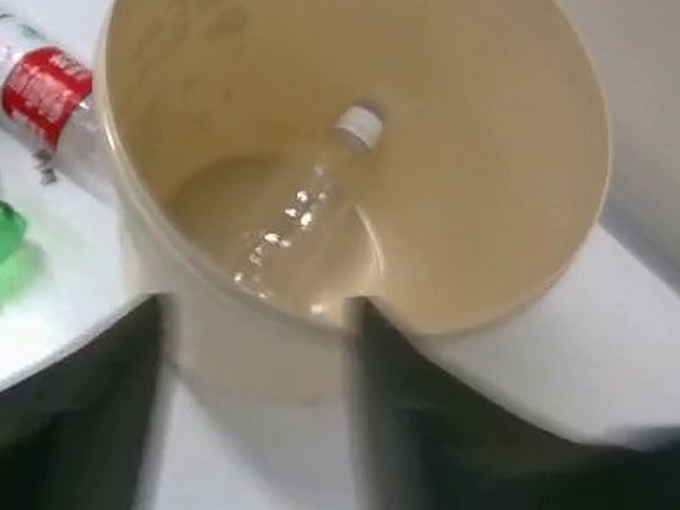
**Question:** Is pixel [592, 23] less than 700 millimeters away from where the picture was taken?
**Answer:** Yes.

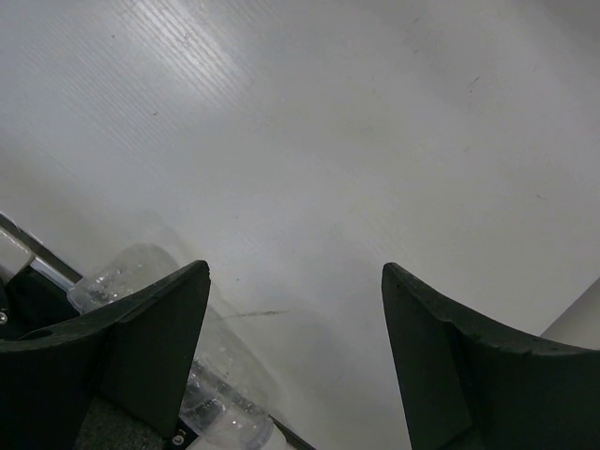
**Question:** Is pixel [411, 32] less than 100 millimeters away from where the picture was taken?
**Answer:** No.

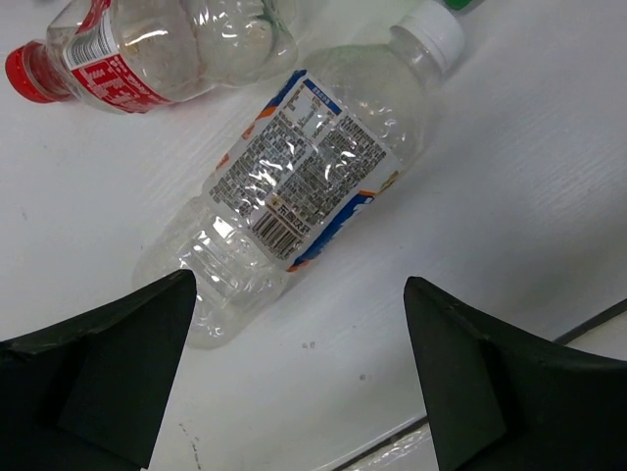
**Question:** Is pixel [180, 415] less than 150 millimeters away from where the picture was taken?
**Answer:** No.

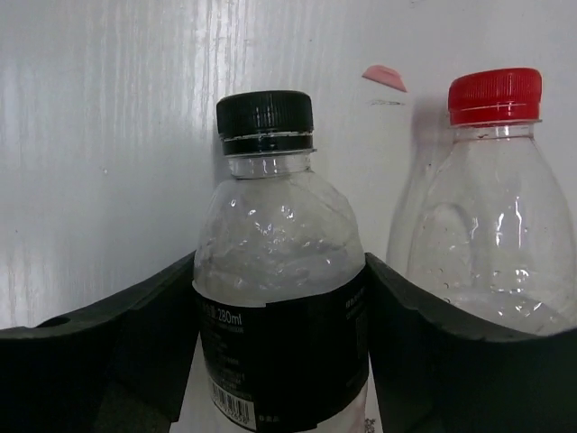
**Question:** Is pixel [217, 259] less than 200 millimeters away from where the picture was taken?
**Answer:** Yes.

